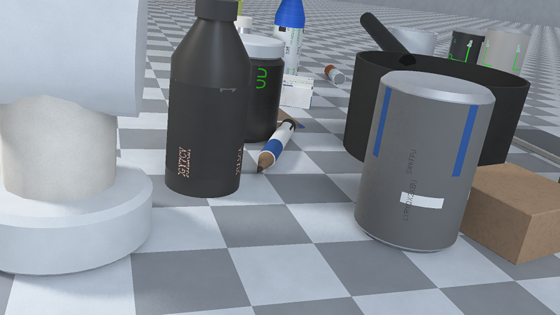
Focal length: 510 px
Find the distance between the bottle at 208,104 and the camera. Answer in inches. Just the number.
13.9
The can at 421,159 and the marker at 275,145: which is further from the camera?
marker
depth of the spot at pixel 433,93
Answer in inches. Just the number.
11.9
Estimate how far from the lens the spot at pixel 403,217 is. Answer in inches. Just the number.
13.0
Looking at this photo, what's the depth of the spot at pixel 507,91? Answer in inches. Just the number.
17.4
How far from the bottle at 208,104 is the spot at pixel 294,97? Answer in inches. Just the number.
12.6
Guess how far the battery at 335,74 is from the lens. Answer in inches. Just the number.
33.0
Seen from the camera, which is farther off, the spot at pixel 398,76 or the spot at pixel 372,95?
spot at pixel 372,95
